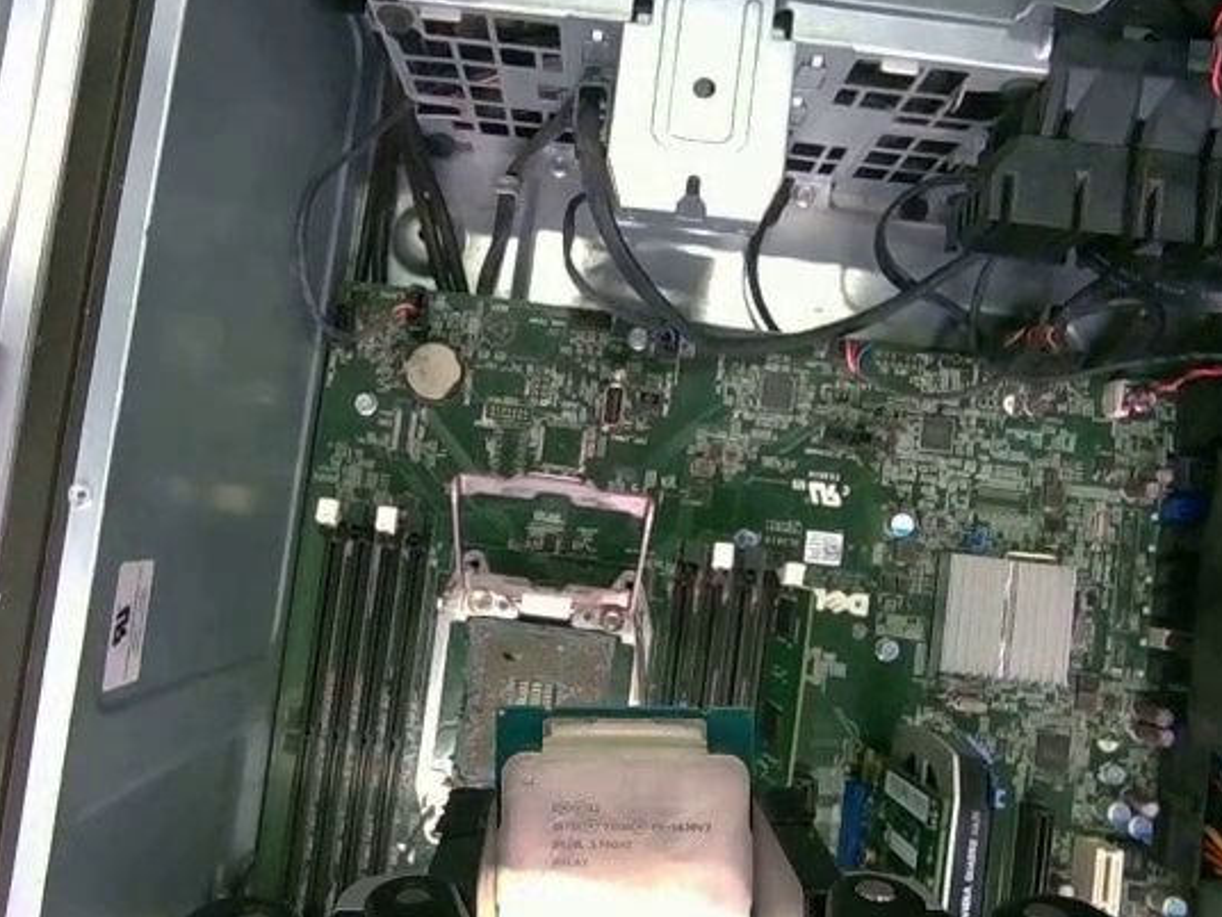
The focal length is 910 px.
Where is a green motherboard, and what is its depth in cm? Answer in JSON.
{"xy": [824, 496], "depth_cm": 32.1}
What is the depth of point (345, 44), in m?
0.311
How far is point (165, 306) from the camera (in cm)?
19.6
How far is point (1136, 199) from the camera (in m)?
0.250
